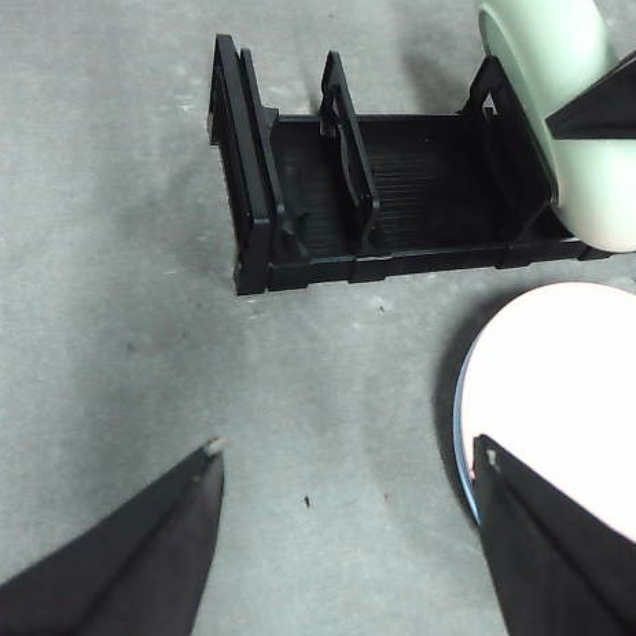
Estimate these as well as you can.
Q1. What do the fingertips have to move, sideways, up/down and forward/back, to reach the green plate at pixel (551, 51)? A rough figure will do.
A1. right 9 cm, up 8 cm and forward 20 cm

